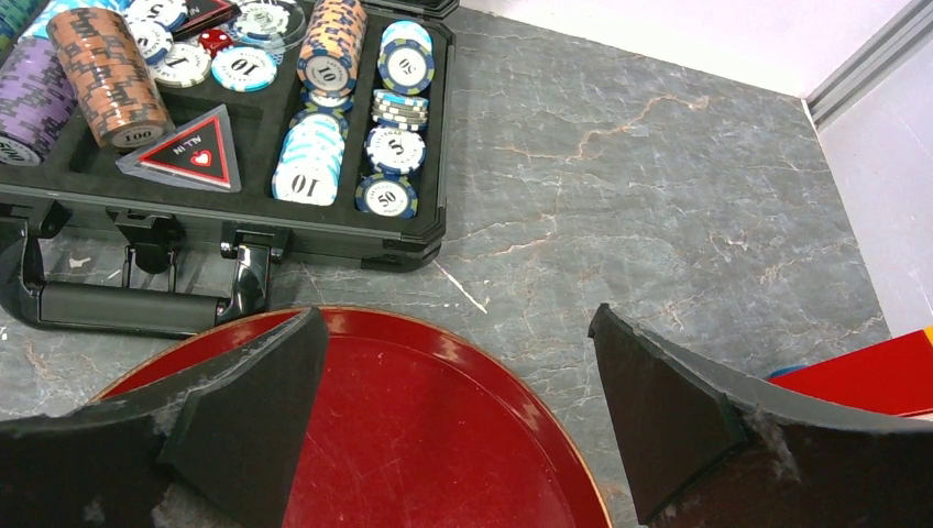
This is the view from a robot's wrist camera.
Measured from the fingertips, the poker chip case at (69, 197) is 23.6 centimeters away.
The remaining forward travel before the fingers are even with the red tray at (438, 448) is 1.0 centimeters.
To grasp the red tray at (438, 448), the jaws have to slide left.
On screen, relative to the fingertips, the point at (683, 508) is lower.
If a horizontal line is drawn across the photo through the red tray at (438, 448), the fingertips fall above it.
